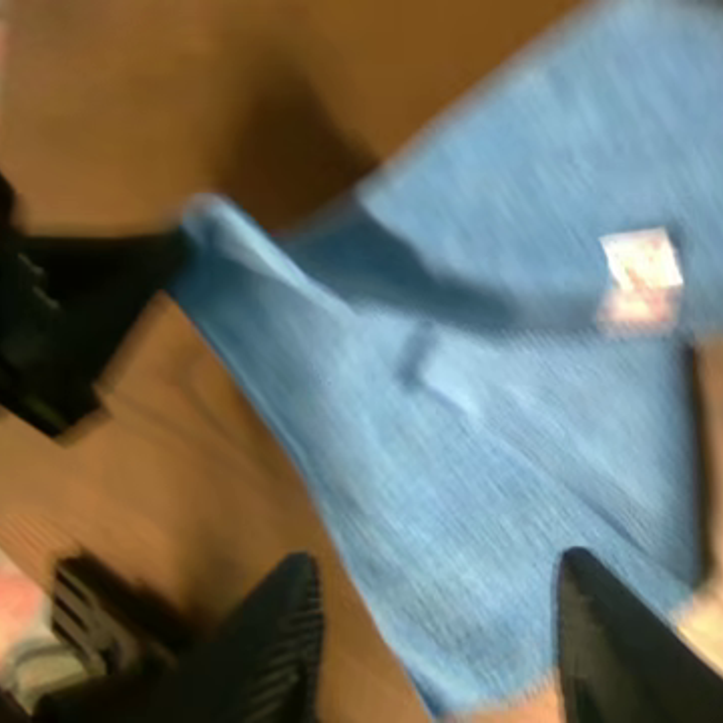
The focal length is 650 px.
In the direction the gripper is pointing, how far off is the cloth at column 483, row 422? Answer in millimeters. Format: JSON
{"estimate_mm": 158}
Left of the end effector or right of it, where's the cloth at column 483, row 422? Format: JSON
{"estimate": "right"}
